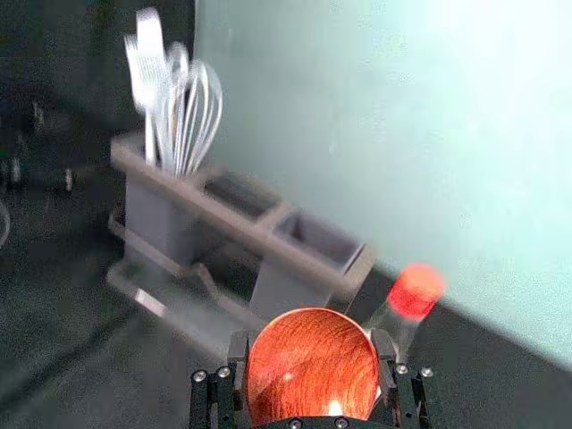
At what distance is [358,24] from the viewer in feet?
2.247

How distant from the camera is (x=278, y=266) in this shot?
0.266m

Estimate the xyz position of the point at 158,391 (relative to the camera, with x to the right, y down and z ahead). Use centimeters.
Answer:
(-11.0, 15.3, 30.2)

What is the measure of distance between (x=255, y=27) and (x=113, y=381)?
2.440ft

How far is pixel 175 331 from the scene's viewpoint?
34.9cm

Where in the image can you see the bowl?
[313,367]

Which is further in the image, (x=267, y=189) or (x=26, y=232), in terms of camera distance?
(x=267, y=189)

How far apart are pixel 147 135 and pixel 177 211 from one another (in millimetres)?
72

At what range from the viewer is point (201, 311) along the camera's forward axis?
14.65 inches

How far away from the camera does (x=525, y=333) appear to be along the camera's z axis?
2.578 ft

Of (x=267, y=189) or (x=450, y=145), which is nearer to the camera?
(x=450, y=145)

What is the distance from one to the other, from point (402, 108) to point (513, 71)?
0.635 ft

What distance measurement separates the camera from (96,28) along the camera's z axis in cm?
72.8

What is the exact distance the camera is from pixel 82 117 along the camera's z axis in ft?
2.563

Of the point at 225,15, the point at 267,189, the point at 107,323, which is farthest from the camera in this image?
the point at 267,189

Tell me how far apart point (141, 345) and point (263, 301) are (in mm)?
135

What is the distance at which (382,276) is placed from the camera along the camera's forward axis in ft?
1.718

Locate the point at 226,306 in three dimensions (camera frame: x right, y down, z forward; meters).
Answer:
(-0.064, 0.100, 0.386)
